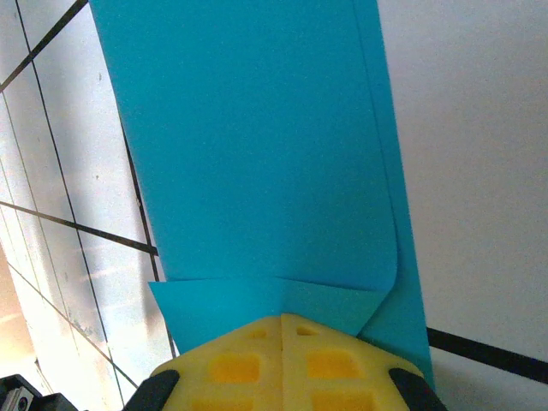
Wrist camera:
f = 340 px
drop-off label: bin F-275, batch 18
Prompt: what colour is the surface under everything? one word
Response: White

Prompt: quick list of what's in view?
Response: blue folded sheets, yellow gripper fingers, white panels with black lines

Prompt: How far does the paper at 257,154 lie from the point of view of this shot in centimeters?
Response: ~8.5 cm

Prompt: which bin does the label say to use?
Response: F-275

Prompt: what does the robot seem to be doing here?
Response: gripping or folding blue paper

